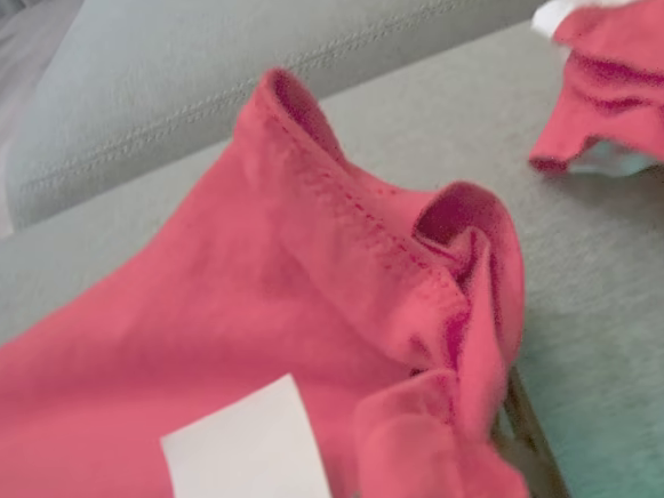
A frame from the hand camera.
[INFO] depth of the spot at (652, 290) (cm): 11.5
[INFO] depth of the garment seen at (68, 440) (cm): 13.7
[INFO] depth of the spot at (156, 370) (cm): 13.2
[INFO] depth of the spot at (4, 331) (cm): 21.6
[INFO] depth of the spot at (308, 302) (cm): 11.6
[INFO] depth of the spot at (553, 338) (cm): 11.6
